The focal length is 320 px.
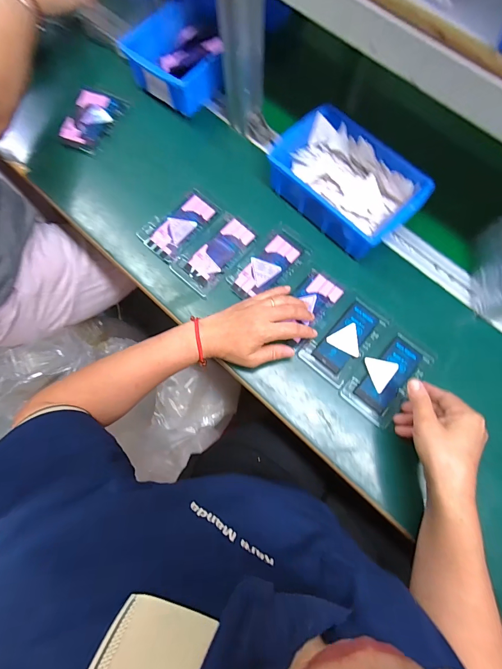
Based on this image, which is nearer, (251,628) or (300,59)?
(251,628)

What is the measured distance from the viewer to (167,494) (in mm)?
247

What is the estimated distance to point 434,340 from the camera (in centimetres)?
44.2

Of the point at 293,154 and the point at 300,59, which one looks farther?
the point at 300,59

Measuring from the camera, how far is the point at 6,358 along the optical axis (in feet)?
2.273

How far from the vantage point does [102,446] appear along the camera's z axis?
0.294m

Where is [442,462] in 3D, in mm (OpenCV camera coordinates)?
(195, 130, 325)

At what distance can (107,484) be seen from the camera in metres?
0.226

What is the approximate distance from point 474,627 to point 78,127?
0.833 m

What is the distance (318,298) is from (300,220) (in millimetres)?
128

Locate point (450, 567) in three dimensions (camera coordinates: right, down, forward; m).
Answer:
(0.196, 0.229, 0.315)

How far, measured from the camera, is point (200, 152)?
528 millimetres

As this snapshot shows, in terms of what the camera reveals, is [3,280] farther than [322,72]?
No

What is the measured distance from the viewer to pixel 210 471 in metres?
0.521

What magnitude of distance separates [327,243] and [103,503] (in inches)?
16.77

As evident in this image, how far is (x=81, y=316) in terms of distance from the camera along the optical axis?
72.4 centimetres

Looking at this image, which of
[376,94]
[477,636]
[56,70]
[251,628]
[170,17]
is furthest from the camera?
[376,94]

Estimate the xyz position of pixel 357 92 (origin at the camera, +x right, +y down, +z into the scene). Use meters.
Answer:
(0.245, -0.556, 0.735)

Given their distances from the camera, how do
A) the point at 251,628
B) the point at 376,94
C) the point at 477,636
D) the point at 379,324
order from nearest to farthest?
the point at 251,628 < the point at 477,636 < the point at 379,324 < the point at 376,94

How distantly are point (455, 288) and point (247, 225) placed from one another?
32.4 centimetres

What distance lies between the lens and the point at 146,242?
484mm

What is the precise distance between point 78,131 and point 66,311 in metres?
0.341

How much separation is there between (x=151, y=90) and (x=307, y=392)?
56.9 cm
